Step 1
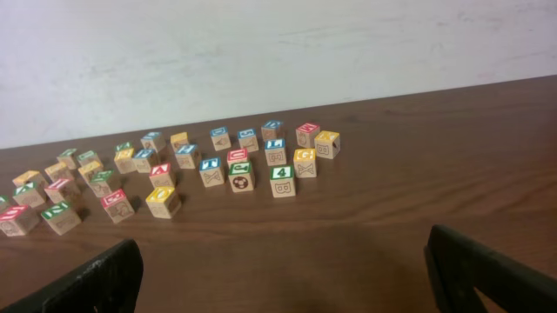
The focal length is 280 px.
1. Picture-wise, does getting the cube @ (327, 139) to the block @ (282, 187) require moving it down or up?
down
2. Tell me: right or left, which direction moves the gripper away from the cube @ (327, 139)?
left
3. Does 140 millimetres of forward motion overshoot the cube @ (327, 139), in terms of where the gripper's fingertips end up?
no
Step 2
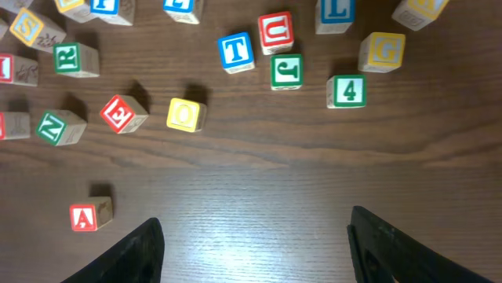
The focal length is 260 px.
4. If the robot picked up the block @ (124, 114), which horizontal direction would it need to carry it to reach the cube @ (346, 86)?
right
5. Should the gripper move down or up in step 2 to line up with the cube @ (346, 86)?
up
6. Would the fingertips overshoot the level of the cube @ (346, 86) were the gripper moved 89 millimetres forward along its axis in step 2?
no
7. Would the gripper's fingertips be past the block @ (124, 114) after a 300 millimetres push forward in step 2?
yes
